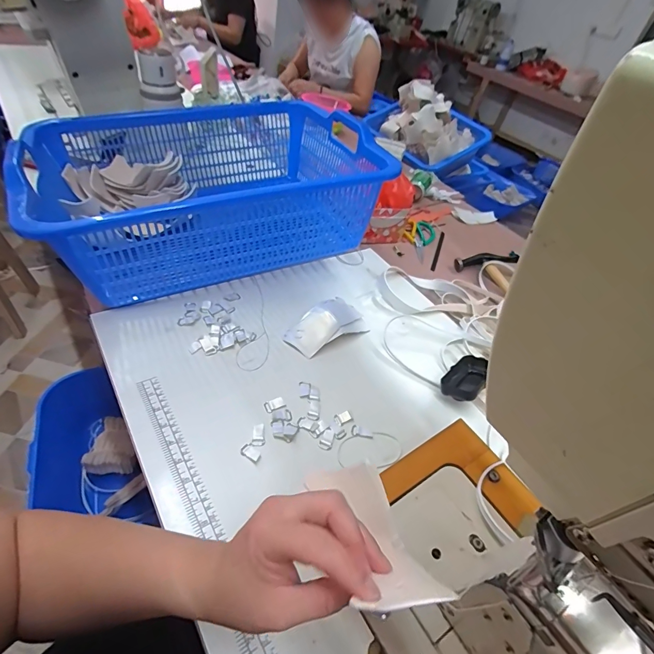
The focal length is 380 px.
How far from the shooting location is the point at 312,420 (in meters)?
0.493

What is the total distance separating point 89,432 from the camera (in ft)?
3.715

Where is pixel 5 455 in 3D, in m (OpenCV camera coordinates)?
(-0.905, 0.363, 1.078)

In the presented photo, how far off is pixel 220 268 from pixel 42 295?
1273mm

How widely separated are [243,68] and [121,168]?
1.456 meters

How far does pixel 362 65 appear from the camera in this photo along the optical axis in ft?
5.028

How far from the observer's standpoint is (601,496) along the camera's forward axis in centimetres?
13.1

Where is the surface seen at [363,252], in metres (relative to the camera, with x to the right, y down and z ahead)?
(0.077, -0.154, 0.792)

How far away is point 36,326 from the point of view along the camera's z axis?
4.551 ft

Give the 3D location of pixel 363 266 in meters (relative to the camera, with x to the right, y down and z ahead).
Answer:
(0.074, -0.122, 0.766)

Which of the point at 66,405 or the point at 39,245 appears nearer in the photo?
the point at 66,405

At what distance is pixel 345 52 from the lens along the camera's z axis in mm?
1595

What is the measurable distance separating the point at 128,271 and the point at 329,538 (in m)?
0.453

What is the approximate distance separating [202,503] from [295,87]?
5.720 feet

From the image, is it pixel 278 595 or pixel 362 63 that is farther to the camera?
pixel 362 63

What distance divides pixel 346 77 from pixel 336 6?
27.1cm

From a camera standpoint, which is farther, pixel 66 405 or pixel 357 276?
pixel 66 405

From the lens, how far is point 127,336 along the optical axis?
0.542 metres

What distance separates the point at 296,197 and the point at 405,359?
0.297m

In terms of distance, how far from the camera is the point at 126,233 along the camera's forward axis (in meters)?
0.619

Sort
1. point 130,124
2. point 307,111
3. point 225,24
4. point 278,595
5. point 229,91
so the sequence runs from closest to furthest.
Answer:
point 278,595 → point 130,124 → point 307,111 → point 229,91 → point 225,24

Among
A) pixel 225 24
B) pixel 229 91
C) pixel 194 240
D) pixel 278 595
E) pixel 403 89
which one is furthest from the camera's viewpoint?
pixel 225 24

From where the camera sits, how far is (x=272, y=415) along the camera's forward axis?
1.601ft
